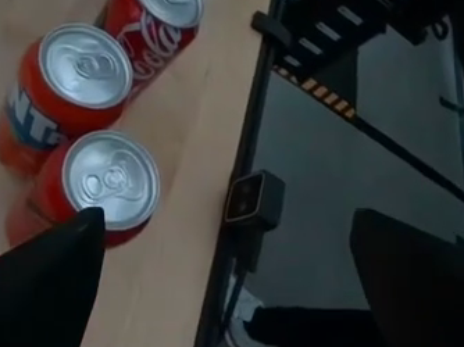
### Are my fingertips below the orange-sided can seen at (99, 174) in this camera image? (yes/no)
yes

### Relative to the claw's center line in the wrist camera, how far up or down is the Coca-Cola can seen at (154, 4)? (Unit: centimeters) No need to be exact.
up: 5 centimetres

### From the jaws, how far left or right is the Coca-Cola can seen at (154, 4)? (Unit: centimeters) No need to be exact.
left: 3 centimetres

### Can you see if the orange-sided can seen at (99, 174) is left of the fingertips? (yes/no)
yes

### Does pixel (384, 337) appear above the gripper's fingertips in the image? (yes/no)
no

